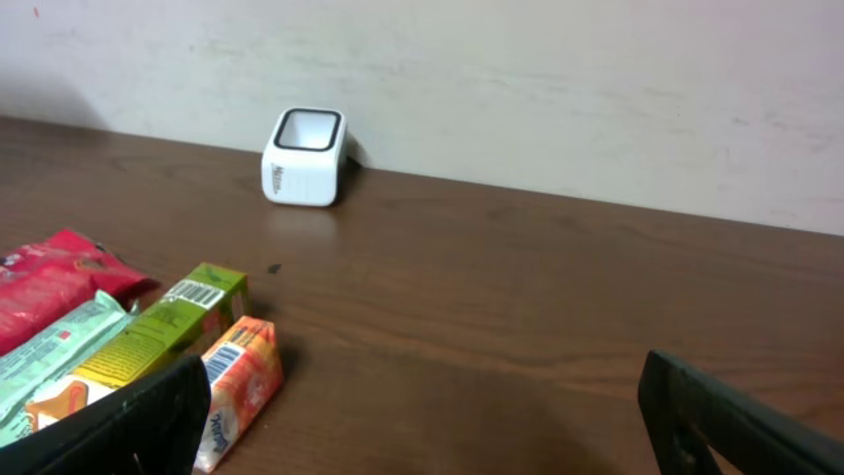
<question>Any idea how wide the white scanner seen at 303,158 is?
1: 9.1 centimeters 2: 5.4 centimeters</question>
<answer>1: 9.1 centimeters</answer>
<question>I'd like to know which is nearer the camera: the orange carton seen at 241,360 or the white scanner seen at 303,158.
1: the white scanner 2: the orange carton</question>
<answer>2: the orange carton</answer>
